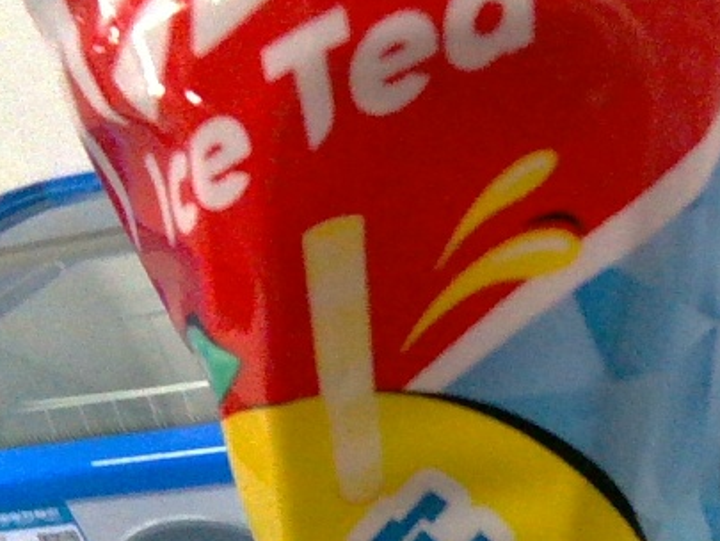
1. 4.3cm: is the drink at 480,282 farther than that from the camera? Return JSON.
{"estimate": true}
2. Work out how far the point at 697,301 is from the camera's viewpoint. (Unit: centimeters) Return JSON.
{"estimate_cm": 6.1}
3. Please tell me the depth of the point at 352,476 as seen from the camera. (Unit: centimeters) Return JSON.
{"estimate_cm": 6.3}
